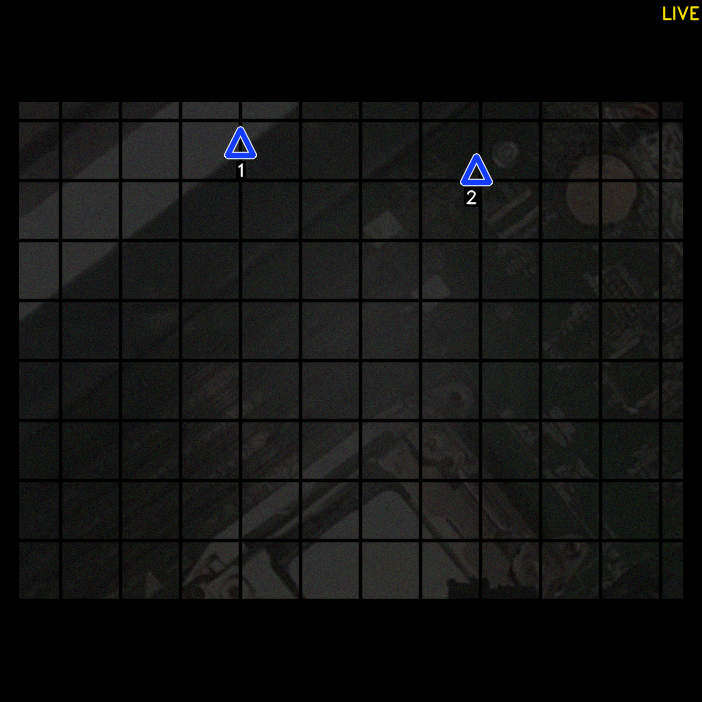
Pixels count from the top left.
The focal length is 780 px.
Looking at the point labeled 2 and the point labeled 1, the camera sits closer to the point labeled 1.
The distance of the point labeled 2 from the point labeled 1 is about 15.4 centimeters.
